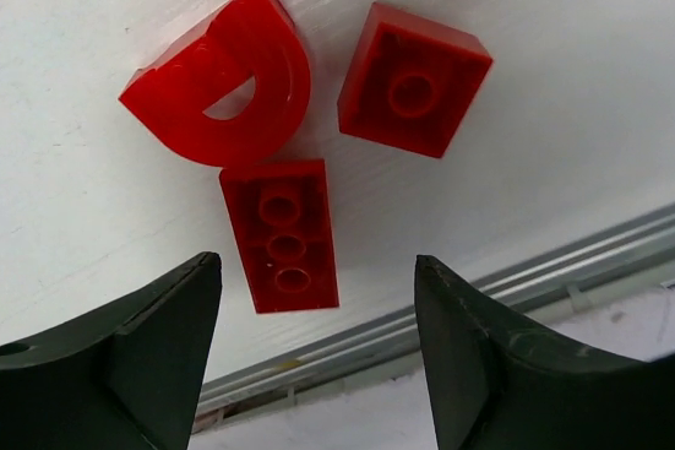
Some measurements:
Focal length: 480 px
- If a tool sweeps the glossy red studded plastic brick @ (417, 74) rightward in the camera image, does the glossy red studded plastic brick @ (417, 74) get closer to the red curved lego @ (248, 39)?
- No
- Tallying items from right to left across the image, does the red curved lego @ (248, 39) get tallied before the glossy red studded plastic brick @ (417, 74)?
- No
